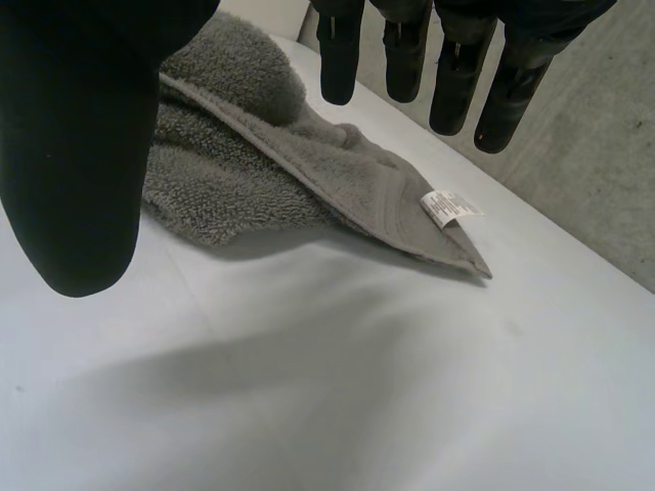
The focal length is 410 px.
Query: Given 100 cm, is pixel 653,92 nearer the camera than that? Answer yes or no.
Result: Yes
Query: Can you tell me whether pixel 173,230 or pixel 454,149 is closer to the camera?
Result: In the depth comparison of pixel 173,230 and pixel 454,149, the closer one is pixel 173,230.
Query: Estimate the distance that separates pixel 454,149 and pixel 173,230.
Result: The estimated distance from pixel 173,230 to pixel 454,149 is 55.2 cm.
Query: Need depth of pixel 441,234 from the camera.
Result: The depth of pixel 441,234 is 31.6 cm.
